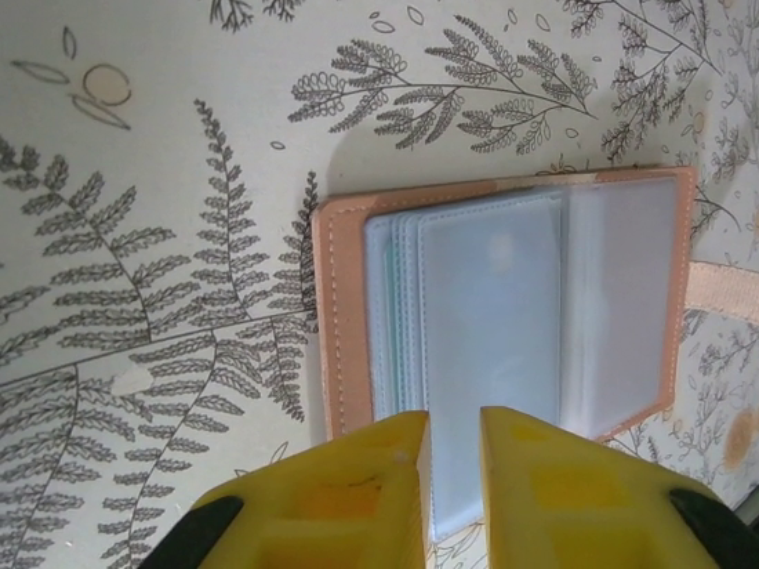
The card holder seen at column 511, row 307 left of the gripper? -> no
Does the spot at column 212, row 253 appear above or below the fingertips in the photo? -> above
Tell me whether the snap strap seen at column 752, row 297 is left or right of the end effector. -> right
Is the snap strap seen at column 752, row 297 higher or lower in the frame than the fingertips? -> higher
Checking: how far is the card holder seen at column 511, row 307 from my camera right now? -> 15.7 centimeters
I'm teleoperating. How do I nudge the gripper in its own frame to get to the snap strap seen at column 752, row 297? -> right: 12.3 centimeters, down: 4.5 centimeters, forward: 11.6 centimeters
